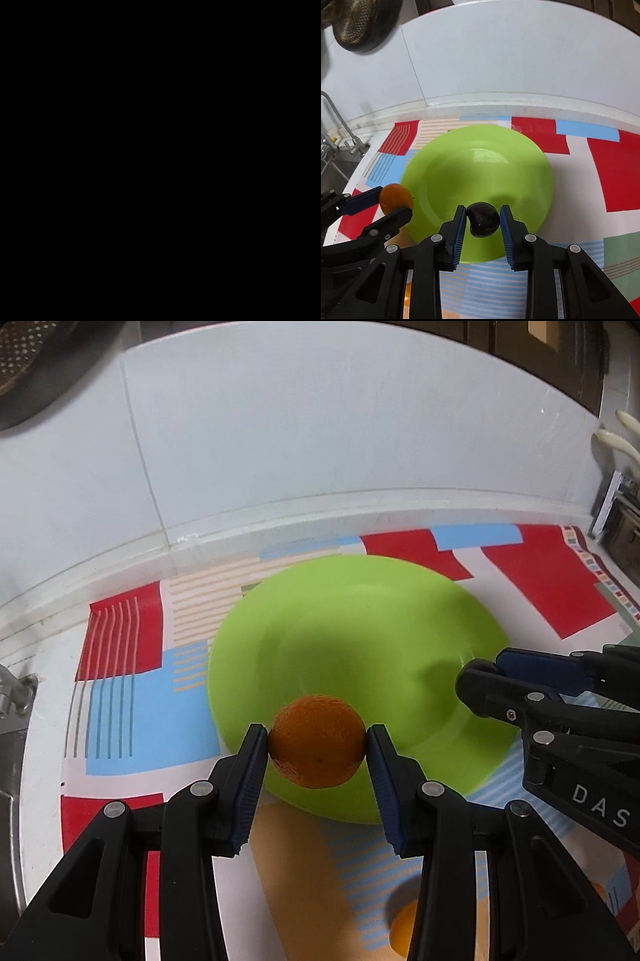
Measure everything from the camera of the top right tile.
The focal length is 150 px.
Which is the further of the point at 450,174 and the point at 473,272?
the point at 450,174

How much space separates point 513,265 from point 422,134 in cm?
30.4

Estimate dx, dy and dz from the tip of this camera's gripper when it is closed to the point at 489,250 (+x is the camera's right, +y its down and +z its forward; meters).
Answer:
(0.006, 0.049, 0.010)

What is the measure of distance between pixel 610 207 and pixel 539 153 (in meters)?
0.139

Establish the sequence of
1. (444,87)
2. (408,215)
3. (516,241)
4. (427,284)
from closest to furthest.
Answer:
1. (427,284)
2. (516,241)
3. (408,215)
4. (444,87)

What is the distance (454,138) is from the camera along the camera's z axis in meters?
0.258

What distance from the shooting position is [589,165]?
0.201 metres

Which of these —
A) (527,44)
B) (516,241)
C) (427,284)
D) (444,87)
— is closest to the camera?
(427,284)

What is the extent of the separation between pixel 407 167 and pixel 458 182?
0.297 feet

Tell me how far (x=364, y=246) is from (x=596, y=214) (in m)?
0.248

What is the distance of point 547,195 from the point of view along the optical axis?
16.4cm

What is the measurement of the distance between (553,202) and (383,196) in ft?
0.654

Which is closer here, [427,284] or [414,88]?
[427,284]

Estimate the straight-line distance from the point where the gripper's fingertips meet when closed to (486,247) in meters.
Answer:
0.049

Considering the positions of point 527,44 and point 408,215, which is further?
point 527,44

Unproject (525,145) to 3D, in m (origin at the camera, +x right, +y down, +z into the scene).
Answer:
(0.068, -0.022, 0.222)

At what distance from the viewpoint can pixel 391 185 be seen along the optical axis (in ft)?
0.440

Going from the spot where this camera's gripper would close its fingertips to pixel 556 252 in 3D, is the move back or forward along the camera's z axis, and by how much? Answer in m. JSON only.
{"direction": "back", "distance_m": 0.066}

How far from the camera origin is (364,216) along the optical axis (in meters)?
0.192

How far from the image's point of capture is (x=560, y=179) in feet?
0.641

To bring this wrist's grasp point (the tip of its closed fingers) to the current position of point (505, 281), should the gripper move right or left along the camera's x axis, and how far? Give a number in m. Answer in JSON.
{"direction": "right", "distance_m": 0.023}

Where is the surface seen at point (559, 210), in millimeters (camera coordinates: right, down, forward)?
(101, 63, 167)

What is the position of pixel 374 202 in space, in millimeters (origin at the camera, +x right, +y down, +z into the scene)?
(-116, 45, 131)

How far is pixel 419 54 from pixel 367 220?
314 millimetres

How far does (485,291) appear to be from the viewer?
0.116 m

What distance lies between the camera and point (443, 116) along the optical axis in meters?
0.311

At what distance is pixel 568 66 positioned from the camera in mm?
190
